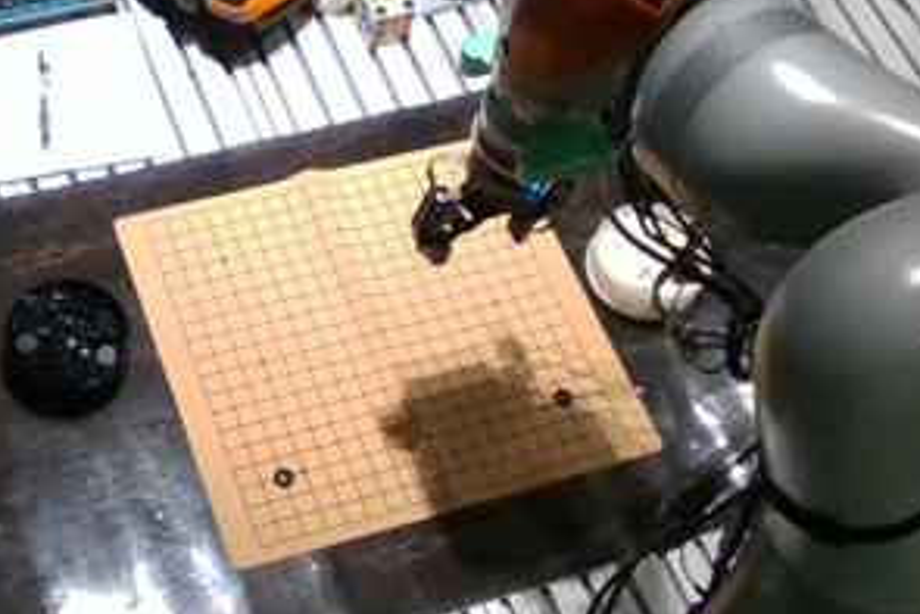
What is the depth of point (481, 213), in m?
1.255
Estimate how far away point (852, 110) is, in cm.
80.7
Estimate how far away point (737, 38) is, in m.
0.849
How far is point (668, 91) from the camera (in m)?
0.870
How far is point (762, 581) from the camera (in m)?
0.895
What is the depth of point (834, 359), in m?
0.712
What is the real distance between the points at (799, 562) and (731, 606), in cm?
8.5
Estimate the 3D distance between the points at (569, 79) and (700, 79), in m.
0.202
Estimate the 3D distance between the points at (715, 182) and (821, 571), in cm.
24.0
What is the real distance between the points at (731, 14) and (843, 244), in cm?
20.4
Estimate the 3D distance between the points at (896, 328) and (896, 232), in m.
0.059
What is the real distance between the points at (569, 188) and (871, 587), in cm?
54.9
